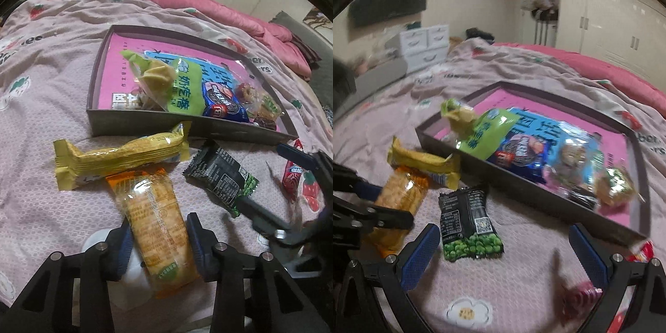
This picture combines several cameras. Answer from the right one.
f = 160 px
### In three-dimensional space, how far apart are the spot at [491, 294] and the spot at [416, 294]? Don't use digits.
sixty-six millimetres

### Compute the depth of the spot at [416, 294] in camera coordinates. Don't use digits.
eighty-five millimetres

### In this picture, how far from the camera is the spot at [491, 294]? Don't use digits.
ninety-two millimetres

